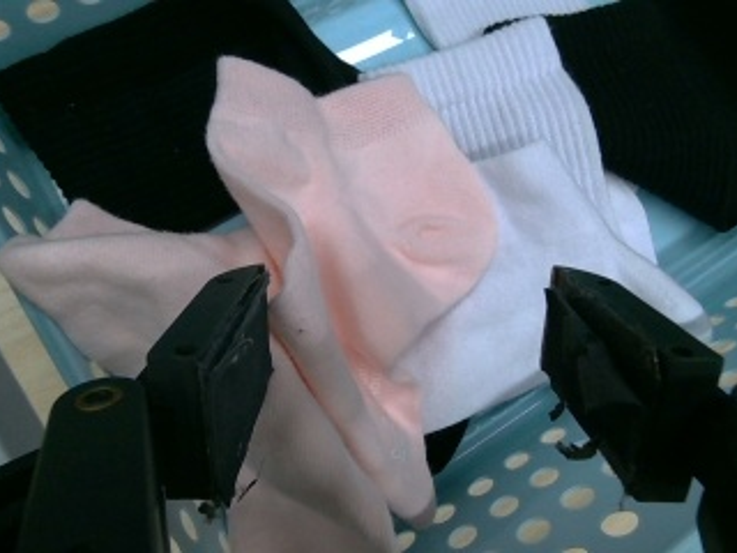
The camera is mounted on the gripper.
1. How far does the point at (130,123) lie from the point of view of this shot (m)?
0.161 m
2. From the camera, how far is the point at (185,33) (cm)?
16.4 cm
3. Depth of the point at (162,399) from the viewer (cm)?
6.6 cm
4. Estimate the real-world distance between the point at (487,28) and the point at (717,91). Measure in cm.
9.5 cm
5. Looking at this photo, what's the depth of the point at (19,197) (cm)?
13.6 cm
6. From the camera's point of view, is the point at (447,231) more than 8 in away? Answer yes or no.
no
